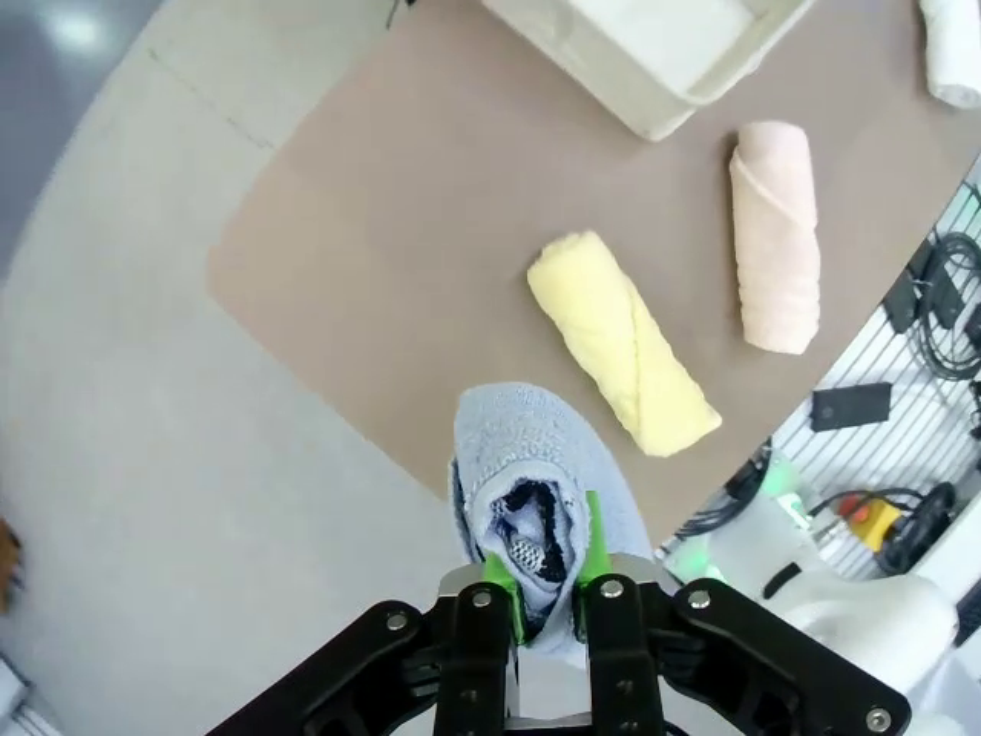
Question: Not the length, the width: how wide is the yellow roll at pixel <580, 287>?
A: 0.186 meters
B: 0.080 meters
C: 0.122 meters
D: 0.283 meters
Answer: B: 0.080 meters

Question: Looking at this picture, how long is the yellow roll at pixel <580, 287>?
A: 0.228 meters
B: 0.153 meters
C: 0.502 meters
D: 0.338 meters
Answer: A: 0.228 meters

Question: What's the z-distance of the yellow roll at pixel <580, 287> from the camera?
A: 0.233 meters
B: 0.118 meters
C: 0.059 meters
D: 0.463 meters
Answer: D: 0.463 meters

